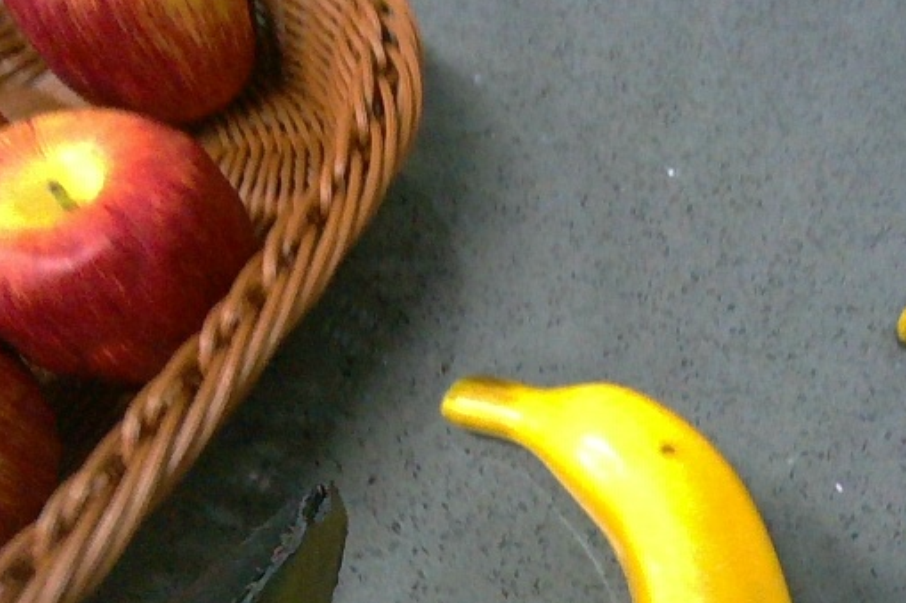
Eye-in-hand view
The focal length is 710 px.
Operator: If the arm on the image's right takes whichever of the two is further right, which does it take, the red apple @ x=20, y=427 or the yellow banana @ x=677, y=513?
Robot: the yellow banana
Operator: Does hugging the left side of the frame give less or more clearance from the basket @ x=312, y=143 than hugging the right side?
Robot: less
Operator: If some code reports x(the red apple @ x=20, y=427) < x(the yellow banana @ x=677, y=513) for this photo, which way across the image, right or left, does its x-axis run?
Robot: right
